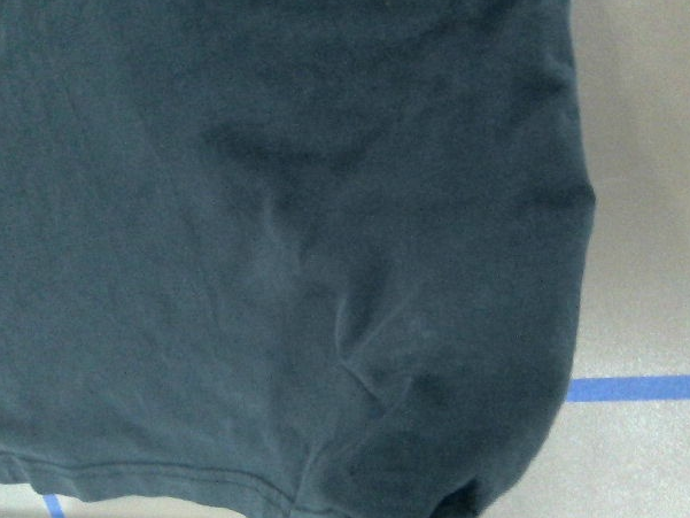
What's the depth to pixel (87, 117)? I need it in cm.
~22.0 cm.

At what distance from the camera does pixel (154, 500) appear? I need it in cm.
~28.1 cm.

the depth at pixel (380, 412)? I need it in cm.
~20.4 cm.

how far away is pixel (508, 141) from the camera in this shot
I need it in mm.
~180 mm.

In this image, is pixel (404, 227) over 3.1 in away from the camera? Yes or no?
Yes.

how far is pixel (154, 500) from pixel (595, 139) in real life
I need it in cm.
~27.0 cm.

